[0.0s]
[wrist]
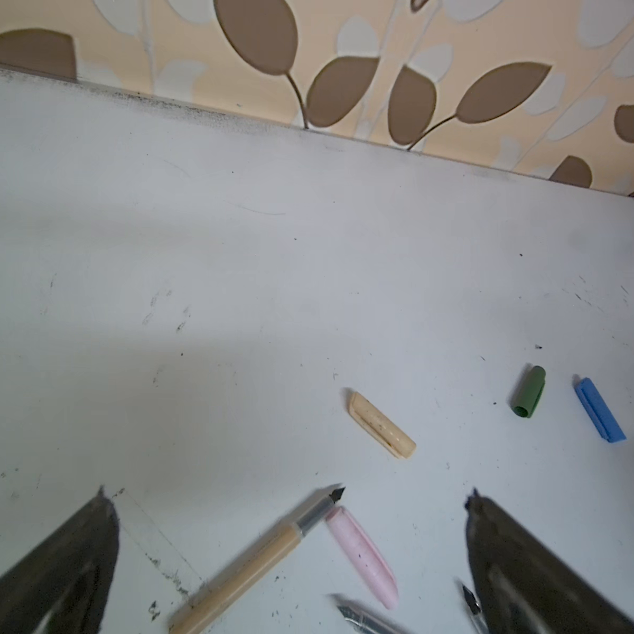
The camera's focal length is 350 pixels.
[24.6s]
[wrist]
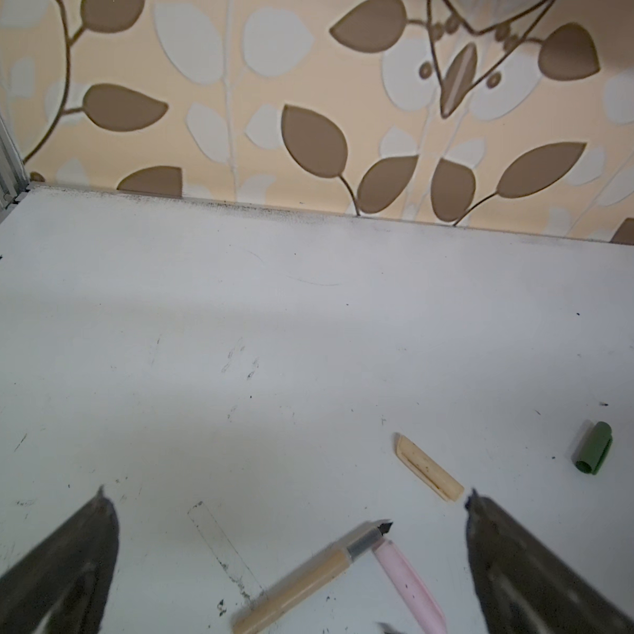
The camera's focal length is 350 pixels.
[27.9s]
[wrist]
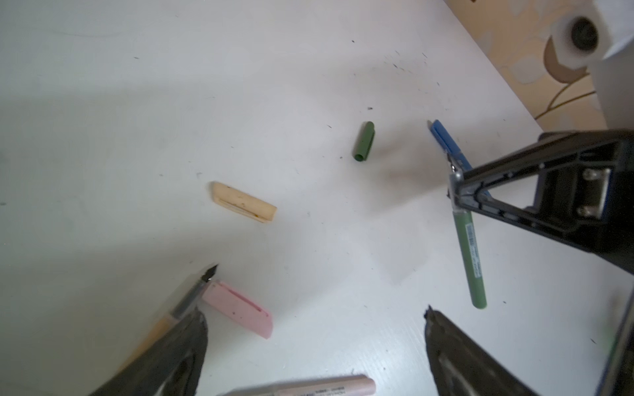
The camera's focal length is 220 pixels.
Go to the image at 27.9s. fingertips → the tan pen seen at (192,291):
0.115 m.
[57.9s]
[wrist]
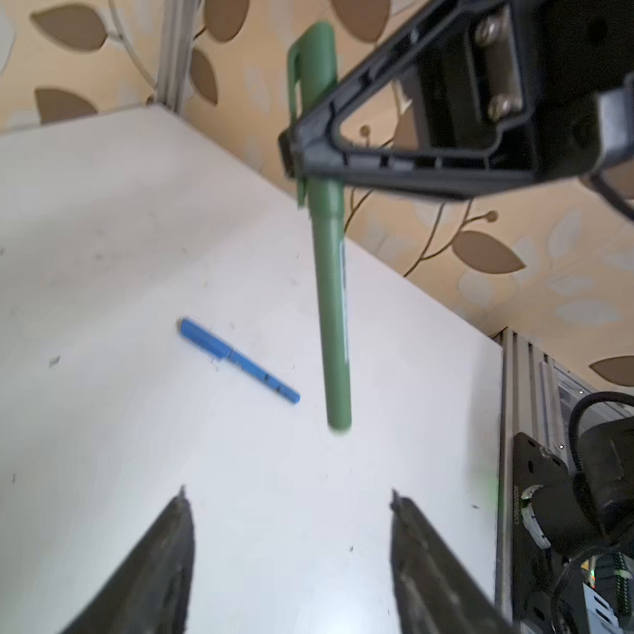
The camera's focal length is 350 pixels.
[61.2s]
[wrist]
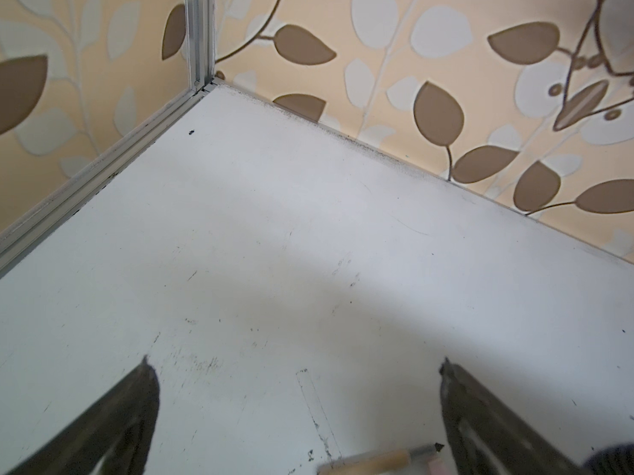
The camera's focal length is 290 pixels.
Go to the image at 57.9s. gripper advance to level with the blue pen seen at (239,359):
0.236 m.
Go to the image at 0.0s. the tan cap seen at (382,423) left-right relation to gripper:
Right.
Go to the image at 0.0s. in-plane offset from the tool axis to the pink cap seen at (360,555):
Right 0.044 m, down 0.138 m.
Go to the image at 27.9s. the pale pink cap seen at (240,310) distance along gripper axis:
0.055 m.
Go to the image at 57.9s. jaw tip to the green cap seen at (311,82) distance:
0.125 m.
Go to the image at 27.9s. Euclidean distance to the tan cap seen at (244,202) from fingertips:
0.129 m.
